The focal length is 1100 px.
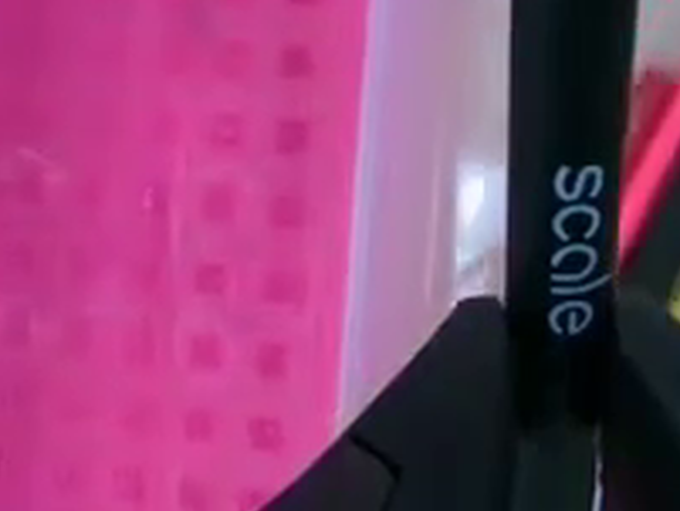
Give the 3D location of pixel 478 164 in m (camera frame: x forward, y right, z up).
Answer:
(0.235, 0.030, 0.020)

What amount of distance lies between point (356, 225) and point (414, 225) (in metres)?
0.025

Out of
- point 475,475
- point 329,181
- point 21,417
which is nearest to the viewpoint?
point 475,475

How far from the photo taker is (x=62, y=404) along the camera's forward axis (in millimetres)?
276

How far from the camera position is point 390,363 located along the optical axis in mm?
232

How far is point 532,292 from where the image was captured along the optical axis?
0.090 m

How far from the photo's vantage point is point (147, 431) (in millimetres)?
268

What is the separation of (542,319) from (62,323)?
0.203 meters

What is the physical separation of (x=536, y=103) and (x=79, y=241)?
20.5 centimetres

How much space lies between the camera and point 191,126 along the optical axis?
262 mm

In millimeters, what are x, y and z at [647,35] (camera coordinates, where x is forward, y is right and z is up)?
(221, 65, 46)

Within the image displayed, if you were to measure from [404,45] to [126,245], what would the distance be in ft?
0.290

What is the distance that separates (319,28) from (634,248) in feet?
0.288

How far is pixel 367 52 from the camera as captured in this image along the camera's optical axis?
21.0 cm

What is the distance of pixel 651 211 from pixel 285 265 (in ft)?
0.277

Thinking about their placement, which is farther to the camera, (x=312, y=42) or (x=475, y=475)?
(x=312, y=42)

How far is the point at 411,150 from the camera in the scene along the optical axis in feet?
0.752

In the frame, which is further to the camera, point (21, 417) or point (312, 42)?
point (21, 417)

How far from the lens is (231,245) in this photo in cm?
25.9

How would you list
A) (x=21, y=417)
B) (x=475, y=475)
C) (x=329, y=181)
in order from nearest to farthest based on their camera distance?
(x=475, y=475) → (x=329, y=181) → (x=21, y=417)

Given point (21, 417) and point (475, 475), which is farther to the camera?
point (21, 417)

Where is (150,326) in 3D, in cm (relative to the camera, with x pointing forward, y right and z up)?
(26.7, -4.4, -1.6)

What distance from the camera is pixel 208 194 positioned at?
0.261 meters
